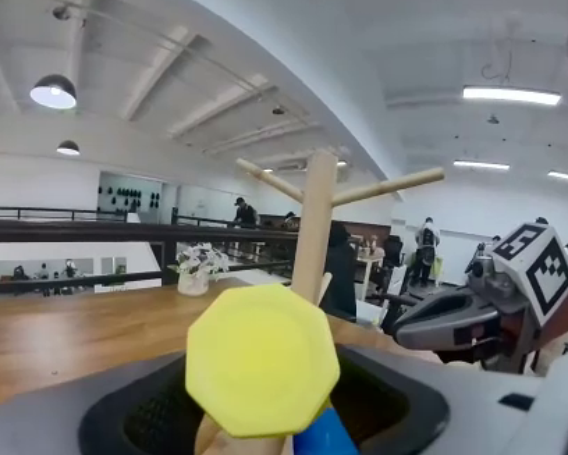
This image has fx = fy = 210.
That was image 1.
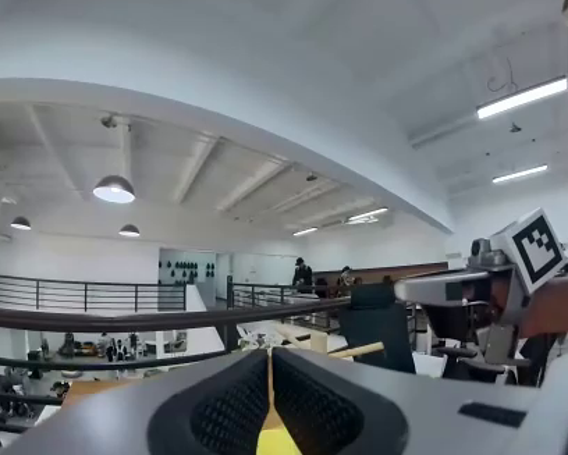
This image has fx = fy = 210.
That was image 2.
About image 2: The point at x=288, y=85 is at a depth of 173 centimetres.
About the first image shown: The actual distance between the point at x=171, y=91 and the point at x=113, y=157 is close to 298 centimetres.
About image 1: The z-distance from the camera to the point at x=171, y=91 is 396 centimetres.
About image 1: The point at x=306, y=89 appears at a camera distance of 156 centimetres.
